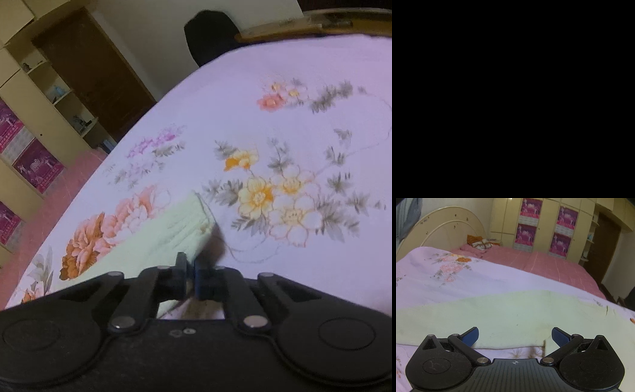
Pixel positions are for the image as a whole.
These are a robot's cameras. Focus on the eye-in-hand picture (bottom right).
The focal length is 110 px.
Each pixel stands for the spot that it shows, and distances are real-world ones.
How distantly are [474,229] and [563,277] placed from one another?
1.508 meters

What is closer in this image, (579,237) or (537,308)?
(537,308)

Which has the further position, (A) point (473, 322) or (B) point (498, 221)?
(B) point (498, 221)

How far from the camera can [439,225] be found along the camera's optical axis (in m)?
0.767

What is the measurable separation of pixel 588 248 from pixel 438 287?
3186mm

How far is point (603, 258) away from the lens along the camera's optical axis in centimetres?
225.6

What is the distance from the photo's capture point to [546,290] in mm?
309

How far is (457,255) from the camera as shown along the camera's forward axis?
0.373 metres

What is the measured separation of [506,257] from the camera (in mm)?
1337

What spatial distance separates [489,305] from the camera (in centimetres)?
23.0

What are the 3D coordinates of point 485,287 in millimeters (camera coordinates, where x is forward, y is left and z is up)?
(272, 73, 34)

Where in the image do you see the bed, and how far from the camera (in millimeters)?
[545, 265], 1232 millimeters

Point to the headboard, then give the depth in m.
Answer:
[448,230], 0.941 m

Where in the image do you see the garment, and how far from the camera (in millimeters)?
(500, 314), 216 millimeters

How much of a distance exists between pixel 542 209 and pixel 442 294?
233.9cm

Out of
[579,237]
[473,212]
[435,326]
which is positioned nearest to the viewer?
[435,326]

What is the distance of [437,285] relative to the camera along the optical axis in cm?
24.1

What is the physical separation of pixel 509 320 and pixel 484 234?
2166mm

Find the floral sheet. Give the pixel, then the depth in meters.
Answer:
[455,275], 0.284 meters

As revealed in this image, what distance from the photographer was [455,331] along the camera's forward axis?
0.563ft

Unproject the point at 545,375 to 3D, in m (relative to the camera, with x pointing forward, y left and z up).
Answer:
(0.051, -0.017, -0.041)
